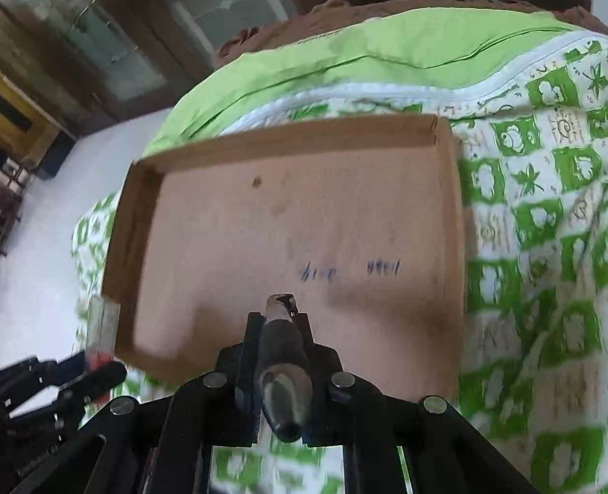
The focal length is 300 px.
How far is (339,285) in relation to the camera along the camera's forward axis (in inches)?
8.46

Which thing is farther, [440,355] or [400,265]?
[400,265]

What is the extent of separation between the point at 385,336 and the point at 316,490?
0.126 meters

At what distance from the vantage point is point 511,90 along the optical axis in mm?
174

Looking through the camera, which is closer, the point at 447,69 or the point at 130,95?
the point at 447,69

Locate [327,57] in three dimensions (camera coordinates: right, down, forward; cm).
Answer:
(2.5, -17.3, 23.7)

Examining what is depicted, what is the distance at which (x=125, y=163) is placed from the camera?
1.362 m

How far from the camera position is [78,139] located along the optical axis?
76.59 inches

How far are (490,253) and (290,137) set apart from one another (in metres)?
0.178

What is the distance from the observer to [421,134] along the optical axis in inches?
8.16

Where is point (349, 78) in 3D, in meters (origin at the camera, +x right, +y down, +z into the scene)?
(0.043, -0.148, 0.235)

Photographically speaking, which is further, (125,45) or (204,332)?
(125,45)

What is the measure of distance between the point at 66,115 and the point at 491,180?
2.683 metres

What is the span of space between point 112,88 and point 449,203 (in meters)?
1.899

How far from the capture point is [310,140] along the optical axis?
0.236 m

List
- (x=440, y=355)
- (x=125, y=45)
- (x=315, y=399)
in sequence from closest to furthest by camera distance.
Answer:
(x=315, y=399) < (x=440, y=355) < (x=125, y=45)

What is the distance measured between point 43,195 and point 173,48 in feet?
6.287

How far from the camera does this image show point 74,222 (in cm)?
139.2

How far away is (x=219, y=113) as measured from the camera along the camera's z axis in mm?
285

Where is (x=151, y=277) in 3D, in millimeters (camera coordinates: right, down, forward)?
(-154, 31, 278)

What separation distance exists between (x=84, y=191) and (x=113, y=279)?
1730 millimetres

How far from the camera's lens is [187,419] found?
0.060m

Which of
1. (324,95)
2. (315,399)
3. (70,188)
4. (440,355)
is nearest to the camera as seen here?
(315,399)
